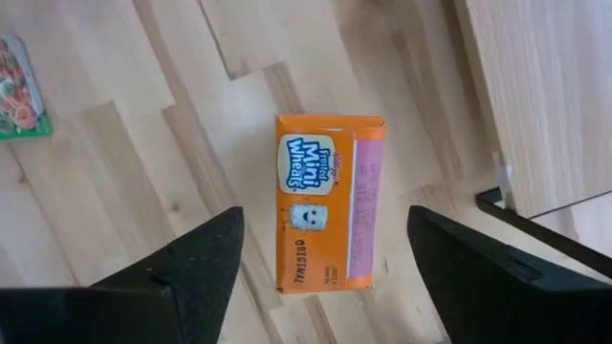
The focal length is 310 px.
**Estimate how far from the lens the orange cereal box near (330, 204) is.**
~11.6cm

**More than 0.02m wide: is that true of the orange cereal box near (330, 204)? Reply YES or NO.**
YES

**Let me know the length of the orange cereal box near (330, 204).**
~6.7cm

